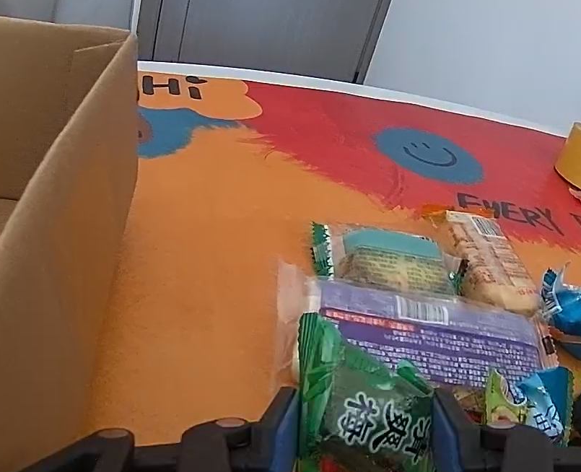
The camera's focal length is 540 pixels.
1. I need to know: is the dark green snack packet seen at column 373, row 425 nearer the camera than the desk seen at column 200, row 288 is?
Yes.
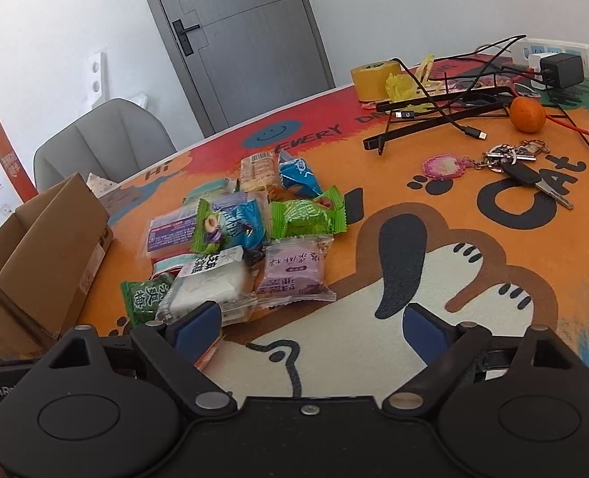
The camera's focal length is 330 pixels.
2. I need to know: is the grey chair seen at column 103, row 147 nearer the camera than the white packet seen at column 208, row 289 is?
No.
